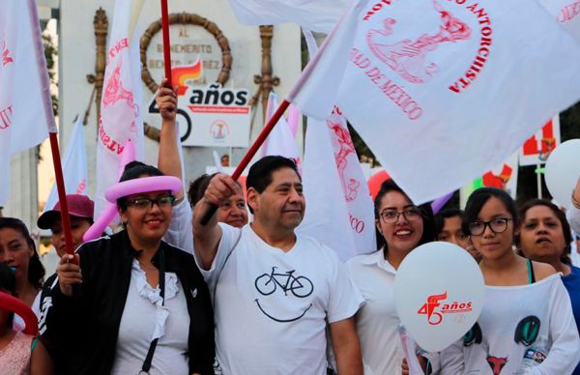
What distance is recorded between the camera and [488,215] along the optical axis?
8.38 metres

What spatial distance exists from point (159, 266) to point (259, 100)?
1858cm

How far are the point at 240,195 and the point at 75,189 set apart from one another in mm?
3883

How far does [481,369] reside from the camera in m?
8.09

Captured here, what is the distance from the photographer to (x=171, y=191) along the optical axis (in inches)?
320

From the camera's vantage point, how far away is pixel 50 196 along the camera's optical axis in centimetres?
1360

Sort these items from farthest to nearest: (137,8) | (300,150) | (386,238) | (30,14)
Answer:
(300,150)
(137,8)
(386,238)
(30,14)

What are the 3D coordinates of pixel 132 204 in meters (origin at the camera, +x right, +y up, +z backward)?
(-0.65, -0.07, -8.05)

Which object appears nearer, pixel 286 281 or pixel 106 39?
pixel 286 281

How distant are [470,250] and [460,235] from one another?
96cm

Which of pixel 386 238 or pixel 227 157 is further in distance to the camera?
pixel 227 157

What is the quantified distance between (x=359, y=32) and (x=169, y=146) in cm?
99

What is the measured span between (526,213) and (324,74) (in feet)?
9.68

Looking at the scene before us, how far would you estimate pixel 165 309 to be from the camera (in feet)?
25.6

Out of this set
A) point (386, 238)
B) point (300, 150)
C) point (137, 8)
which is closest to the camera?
point (386, 238)

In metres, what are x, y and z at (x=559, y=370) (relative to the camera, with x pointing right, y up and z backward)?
(1.10, -0.75, -7.98)

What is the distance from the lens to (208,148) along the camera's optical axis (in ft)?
87.1

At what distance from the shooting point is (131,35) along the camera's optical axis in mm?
10875

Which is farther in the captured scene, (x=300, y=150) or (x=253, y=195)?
(x=300, y=150)

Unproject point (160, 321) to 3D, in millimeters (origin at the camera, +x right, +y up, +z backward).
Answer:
(-512, -531, -7726)

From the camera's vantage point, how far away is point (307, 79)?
7.55 meters

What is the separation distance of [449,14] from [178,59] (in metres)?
18.6

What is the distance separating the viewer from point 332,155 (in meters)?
10.2
